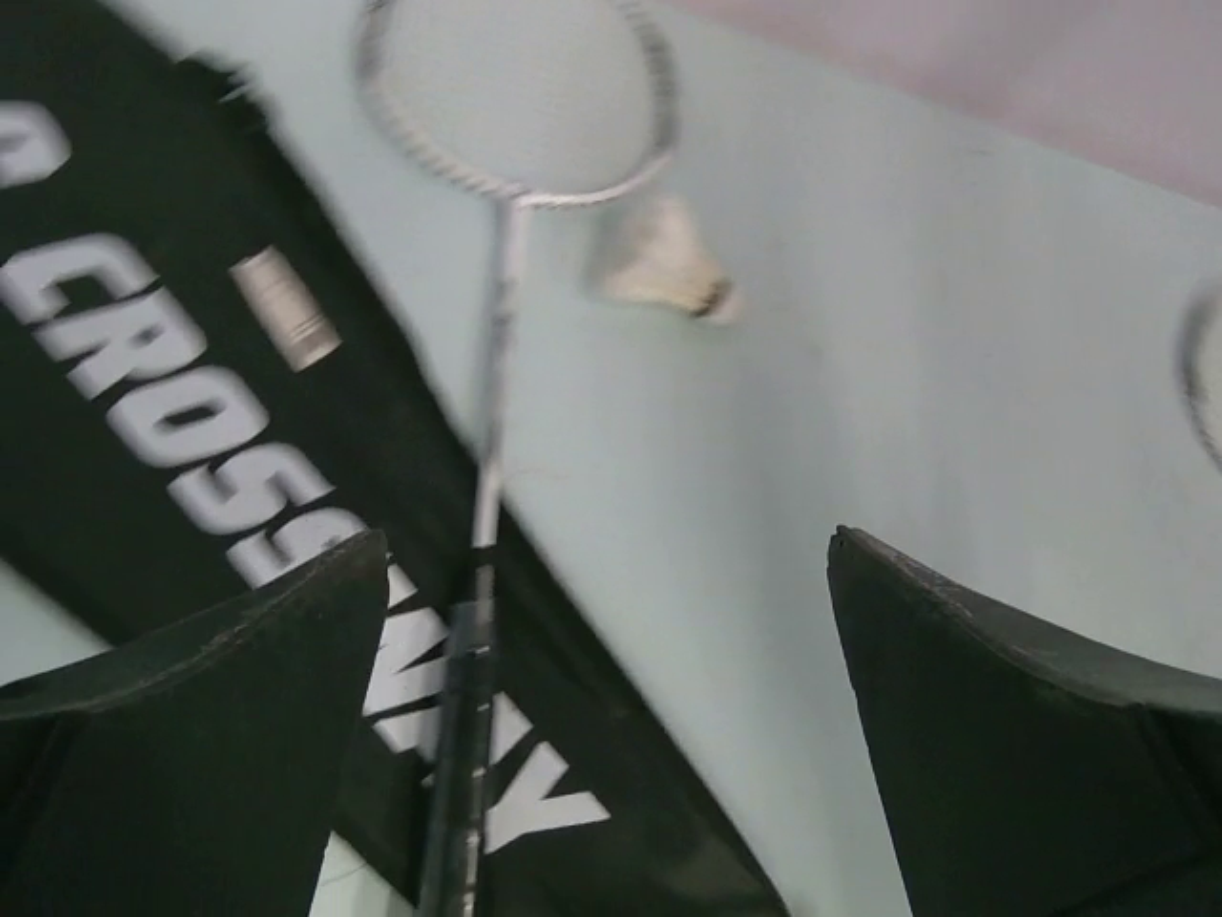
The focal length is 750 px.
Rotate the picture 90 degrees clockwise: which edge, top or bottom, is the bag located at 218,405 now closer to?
Top.
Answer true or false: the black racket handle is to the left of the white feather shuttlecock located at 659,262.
True.
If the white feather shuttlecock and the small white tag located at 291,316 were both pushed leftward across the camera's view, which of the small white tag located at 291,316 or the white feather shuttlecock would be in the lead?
The small white tag.
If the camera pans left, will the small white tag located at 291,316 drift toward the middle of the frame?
Yes.
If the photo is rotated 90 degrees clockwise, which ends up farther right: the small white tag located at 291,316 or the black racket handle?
The small white tag.
